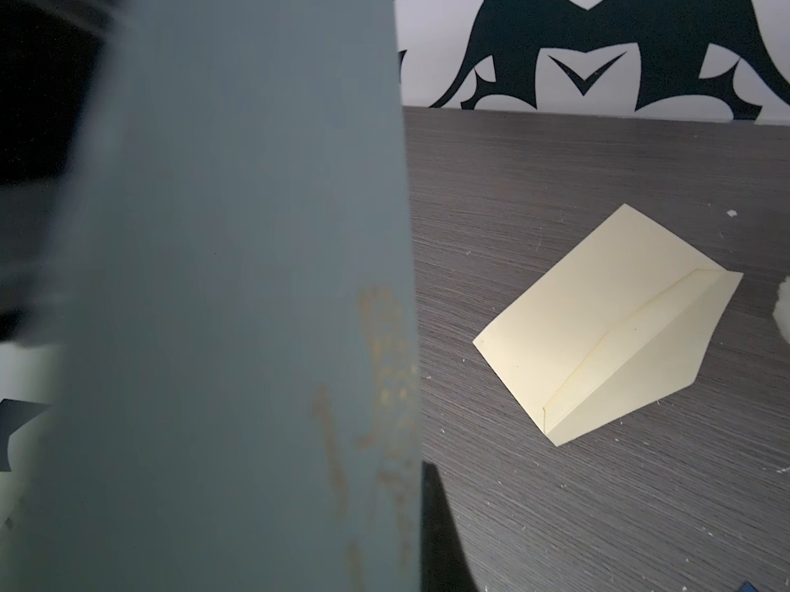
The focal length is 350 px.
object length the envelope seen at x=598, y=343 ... 21.7 cm
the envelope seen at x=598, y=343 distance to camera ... 33.5 cm
